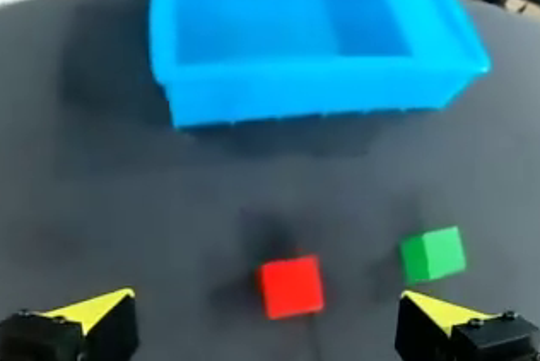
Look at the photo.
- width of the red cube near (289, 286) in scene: 3.4 centimeters.
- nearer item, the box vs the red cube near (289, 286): The red cube.
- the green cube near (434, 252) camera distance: 20.8 centimeters.
